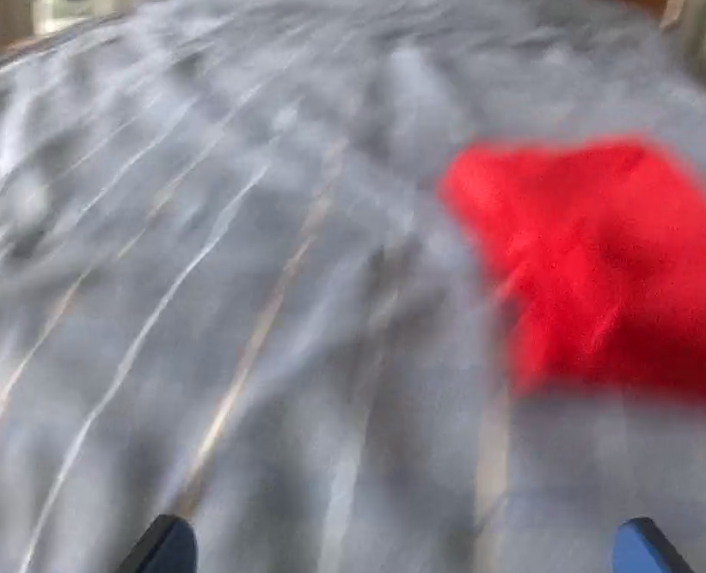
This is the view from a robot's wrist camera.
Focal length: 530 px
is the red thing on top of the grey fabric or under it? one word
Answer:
on
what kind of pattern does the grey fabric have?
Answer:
thin white and tan stripes
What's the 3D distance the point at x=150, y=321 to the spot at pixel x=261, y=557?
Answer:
around 119mm
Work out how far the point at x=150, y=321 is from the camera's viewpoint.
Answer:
around 219mm
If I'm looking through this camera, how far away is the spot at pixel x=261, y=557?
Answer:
around 138mm
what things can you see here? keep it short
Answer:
a red cloth-like item, striped grey fabric, two gripper tips
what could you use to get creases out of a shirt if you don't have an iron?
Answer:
a clothes steamer
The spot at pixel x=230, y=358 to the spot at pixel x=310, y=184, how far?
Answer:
around 157mm
